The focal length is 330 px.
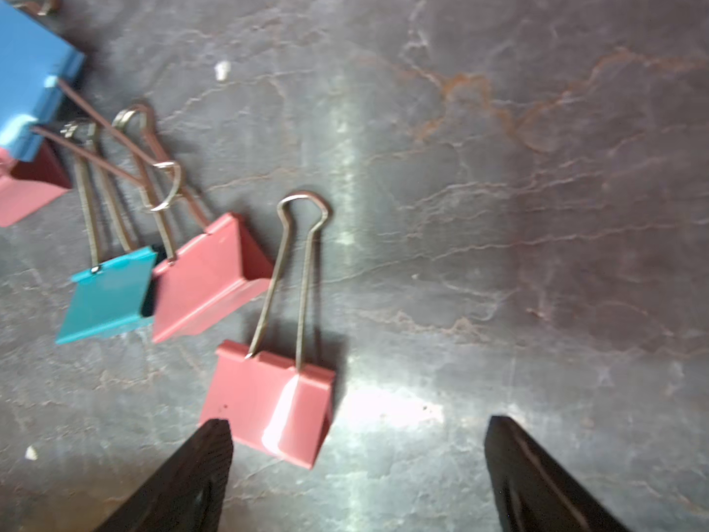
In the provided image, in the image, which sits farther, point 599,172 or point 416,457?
point 416,457

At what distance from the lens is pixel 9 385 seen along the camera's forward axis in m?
0.21

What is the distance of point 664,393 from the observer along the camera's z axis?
116 millimetres

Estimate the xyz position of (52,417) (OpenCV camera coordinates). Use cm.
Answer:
(-18.2, 8.5, 20.3)

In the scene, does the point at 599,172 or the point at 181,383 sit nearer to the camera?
the point at 599,172

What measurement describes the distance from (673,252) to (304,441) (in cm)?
14.3

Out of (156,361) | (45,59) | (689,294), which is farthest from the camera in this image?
(156,361)

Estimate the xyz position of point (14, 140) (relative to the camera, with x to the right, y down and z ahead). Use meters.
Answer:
(-0.149, -0.051, 0.142)

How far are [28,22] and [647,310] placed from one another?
0.26 meters

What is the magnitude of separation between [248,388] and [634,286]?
0.483ft

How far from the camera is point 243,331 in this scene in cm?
15.8

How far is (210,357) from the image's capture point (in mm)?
165

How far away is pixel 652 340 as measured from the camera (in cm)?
11.4

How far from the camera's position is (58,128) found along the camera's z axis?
161mm

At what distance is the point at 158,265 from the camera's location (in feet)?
0.50

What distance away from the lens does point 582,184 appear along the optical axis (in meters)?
0.11

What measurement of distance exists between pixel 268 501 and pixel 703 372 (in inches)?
7.34
